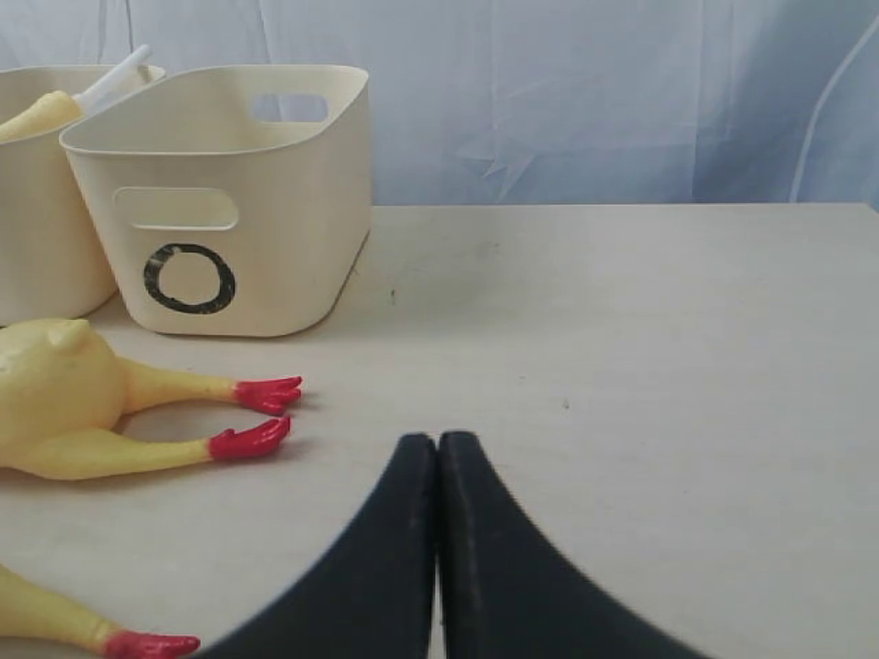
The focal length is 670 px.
**What lateral correction lines the TCP up with the chicken at <69, 390> in m? Return JSON. Use signs: + is left.**
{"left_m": 0.193}

**What's the camera depth reading for the chicken at <69, 390> in m? Return JSON.**
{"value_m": 0.364}

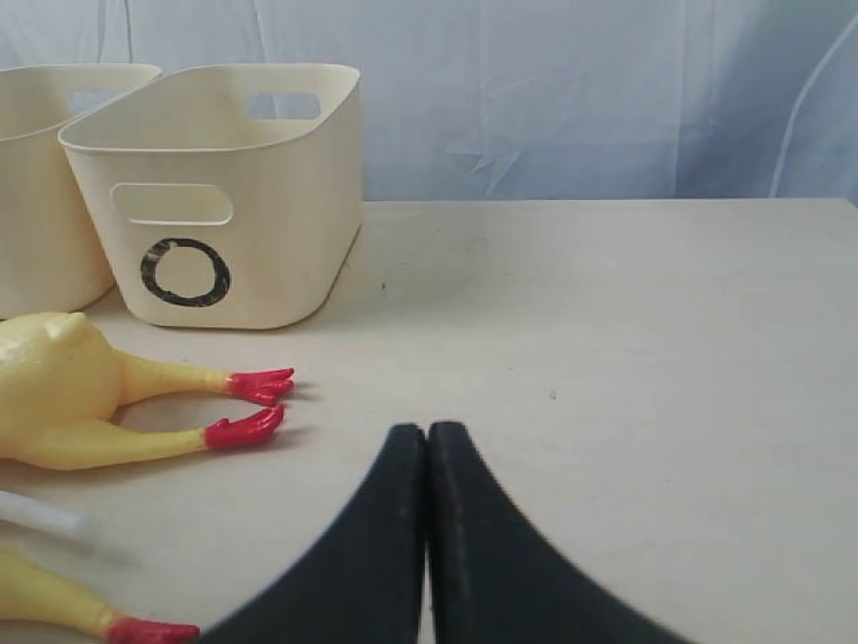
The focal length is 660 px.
**What lateral correction lines the TCP up with the chicken at <67, 381> in m? Return JSON. Positive means left.**
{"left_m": 0.193}

**What's the camera depth reading for the chicken at <67, 381> in m? Return JSON.**
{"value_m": 0.364}

